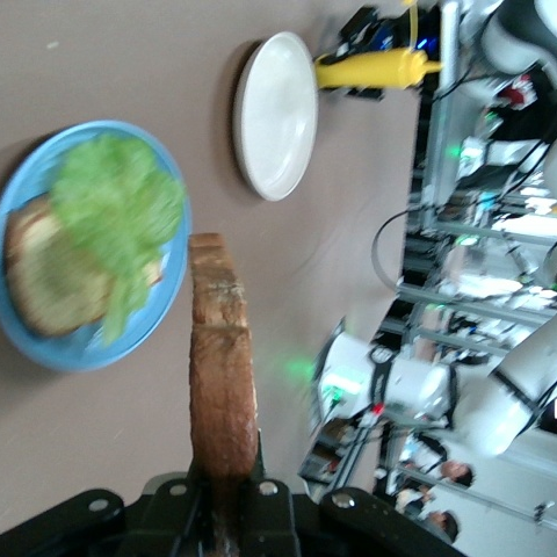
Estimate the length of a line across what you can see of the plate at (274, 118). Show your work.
Real span ≈ 19.1 cm
Endpoints: (275, 35), (275, 200)
Span in the image = 200 - 35 = 165 px
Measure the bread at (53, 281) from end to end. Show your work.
Real span ≈ 9.5 cm
Endpoints: (7, 225), (87, 323)
Span in the image = √((87 - 7)² + (323 - 225)²) = 127 px
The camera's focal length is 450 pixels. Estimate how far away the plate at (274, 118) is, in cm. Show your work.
Distance from the camera = focal length · real span / span in the image = 450 · 19.1 / 165 = 52.1 cm
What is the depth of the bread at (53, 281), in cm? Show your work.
Distance from the camera = focal length · real span / span in the image = 450 · 9.5 / 127 = 33.7 cm
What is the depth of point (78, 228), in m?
0.33
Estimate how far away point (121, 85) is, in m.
0.38
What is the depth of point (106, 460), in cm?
45.9
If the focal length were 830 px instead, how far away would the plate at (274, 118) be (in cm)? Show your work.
Distance from the camera = focal length · real span / span in the image = 830 · 19.1 / 165 = 96.1 cm
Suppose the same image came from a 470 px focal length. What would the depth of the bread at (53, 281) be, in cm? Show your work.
Distance from the camera = focal length · real span / span in the image = 470 · 9.5 / 127 = 35.2 cm
